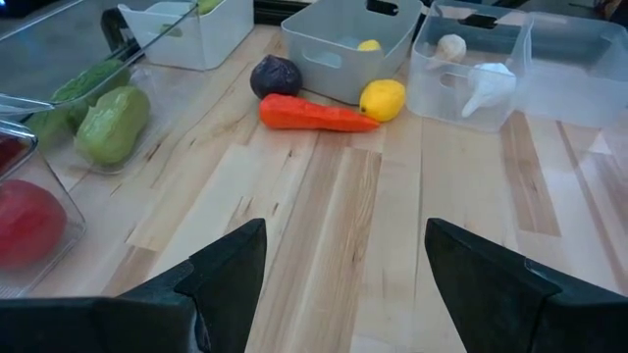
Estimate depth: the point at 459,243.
About 85 mm.
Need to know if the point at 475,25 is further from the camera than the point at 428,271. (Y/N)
Y.
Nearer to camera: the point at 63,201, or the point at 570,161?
The point at 63,201.
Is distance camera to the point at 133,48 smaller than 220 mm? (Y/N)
N.
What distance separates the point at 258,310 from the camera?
About 249 mm.
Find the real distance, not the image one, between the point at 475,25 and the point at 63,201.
About 573 mm.
